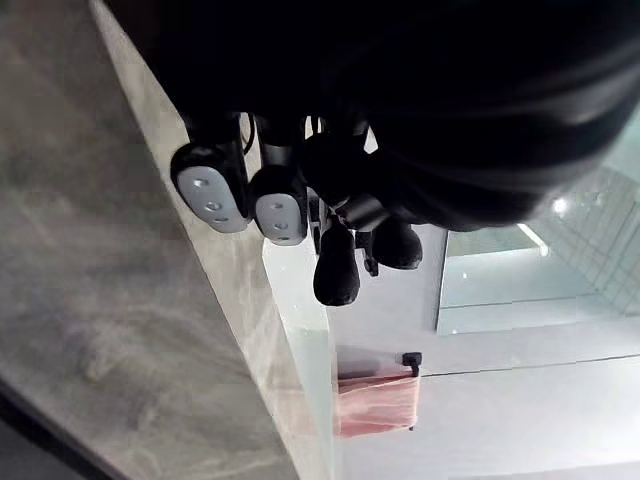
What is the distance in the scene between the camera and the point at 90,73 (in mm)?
88

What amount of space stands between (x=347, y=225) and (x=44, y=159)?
102mm

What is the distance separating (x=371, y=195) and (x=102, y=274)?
11.6 centimetres

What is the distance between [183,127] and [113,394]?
0.148 metres

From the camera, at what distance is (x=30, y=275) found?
122mm

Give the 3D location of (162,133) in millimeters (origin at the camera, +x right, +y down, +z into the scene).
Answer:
(-59, -42, 107)

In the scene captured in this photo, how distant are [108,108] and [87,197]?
0.033m

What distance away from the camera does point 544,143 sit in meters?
0.045

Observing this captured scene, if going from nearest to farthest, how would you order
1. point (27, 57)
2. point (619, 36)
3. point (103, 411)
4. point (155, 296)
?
point (619, 36), point (27, 57), point (155, 296), point (103, 411)

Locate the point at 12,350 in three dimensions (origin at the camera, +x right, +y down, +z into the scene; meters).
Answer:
(-0.154, 0.048, 0.145)

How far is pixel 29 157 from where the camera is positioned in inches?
3.86

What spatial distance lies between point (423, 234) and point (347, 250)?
81.2 centimetres

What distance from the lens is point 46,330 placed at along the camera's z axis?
13.7 centimetres

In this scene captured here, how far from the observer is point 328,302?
0.382ft

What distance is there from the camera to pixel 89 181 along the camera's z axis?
10.4 centimetres

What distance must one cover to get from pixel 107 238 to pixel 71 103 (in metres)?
0.047

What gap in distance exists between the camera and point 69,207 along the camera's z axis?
0.108 meters

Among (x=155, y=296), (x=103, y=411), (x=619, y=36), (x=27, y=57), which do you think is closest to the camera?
(x=619, y=36)

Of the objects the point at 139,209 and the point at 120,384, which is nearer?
the point at 139,209

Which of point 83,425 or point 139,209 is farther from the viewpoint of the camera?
point 83,425

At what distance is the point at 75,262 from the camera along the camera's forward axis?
0.395 feet

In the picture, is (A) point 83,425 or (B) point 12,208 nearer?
(B) point 12,208

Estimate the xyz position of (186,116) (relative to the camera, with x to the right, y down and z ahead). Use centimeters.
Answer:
(-3.5, -3.4, 7.5)
